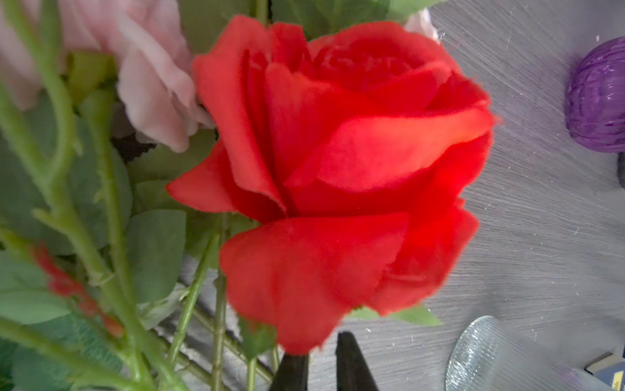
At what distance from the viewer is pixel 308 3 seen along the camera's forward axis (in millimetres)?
87

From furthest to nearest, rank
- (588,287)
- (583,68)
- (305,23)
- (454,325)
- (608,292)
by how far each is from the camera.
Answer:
1. (608,292)
2. (588,287)
3. (583,68)
4. (454,325)
5. (305,23)

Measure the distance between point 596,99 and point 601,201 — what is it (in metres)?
0.187

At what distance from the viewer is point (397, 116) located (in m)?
0.052

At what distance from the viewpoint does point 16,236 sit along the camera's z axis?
3.18 inches

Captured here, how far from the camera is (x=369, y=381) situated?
0.228 ft

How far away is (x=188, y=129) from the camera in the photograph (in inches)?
3.47

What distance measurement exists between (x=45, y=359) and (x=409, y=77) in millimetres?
153

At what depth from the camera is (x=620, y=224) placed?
40.5 cm

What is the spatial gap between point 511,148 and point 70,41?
0.984ft

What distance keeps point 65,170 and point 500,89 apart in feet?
0.930

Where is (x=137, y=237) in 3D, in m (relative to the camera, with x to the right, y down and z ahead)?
(-0.063, 0.014, 0.099)

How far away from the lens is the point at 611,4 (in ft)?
1.008

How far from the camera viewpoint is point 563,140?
11.34 inches

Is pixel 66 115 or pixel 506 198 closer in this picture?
pixel 66 115

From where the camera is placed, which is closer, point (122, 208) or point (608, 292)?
point (122, 208)

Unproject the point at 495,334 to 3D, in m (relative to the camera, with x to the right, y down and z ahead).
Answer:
(0.169, 0.119, 0.244)

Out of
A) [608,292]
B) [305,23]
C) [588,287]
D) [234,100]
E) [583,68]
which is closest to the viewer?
[234,100]

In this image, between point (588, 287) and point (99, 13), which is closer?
point (99, 13)

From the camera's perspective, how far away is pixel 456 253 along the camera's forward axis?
0.058m

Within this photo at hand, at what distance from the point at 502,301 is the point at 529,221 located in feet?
0.270

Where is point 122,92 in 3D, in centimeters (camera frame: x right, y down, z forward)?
(-4.7, -2.4, 6.9)

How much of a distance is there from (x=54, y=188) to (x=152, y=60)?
0.038 meters
